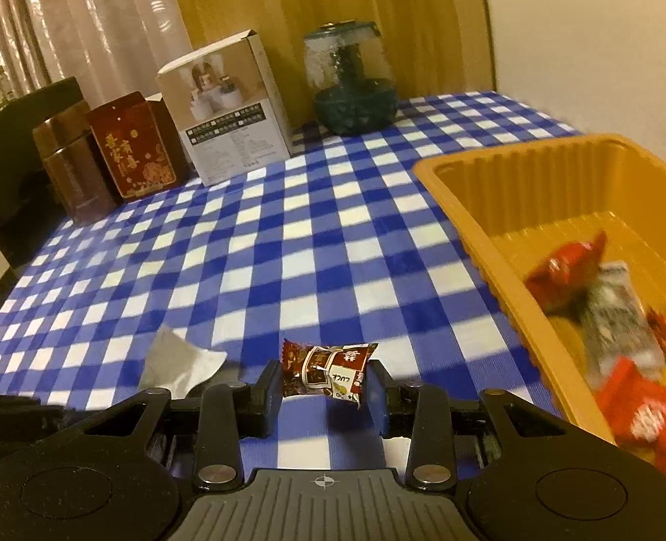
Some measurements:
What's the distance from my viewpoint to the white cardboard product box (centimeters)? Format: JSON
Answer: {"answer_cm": 42.8}
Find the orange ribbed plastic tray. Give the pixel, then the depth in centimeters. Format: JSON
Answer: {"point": [482, 197], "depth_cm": 25.4}
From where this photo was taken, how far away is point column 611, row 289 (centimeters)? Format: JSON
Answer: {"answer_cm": 17.2}
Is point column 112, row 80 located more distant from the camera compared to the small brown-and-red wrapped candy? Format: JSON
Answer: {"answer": true}
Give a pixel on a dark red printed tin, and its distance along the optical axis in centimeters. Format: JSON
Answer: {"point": [137, 148], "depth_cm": 46.9}
